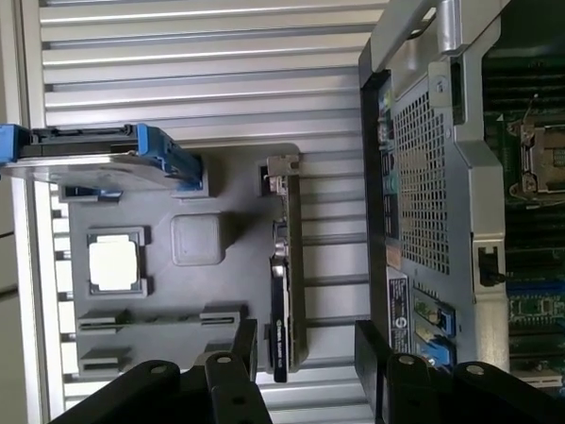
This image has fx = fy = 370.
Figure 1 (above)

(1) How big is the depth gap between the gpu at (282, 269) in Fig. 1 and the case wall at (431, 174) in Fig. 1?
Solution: by 1.9 in
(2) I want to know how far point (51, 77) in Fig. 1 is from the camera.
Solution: 13.8 in or so.
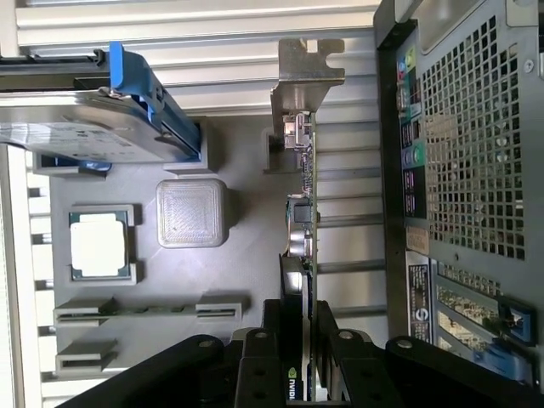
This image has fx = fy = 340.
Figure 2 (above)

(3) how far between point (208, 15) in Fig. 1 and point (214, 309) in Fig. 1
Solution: It comes to 10.8 in.
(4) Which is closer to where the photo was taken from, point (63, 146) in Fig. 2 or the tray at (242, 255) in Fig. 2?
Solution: Point (63, 146) in Fig. 2 is closest.
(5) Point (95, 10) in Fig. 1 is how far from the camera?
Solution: It's roughly 13.8 in from the lens.
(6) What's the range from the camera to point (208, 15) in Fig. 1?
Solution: I'd say 13.8 in.
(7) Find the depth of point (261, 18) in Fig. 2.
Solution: Maybe 11.0 in.
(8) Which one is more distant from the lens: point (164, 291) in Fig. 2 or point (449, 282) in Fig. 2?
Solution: Point (164, 291) in Fig. 2, it's more distant.
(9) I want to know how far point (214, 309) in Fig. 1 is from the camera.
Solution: It's roughly 13.2 in from the lens.
